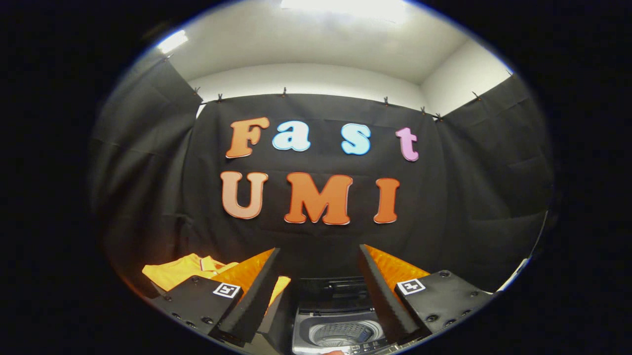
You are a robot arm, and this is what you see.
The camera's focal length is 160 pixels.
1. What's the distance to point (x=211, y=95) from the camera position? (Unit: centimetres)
Looks like 139.6 cm.
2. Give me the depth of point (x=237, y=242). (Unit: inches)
I'd say 36.7 in.
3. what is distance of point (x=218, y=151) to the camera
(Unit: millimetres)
Its depth is about 1064 mm.
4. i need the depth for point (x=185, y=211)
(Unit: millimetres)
It's about 883 mm away.
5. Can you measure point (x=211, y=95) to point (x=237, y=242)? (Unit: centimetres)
My estimate is 199.2 cm.
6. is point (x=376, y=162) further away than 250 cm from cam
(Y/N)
N
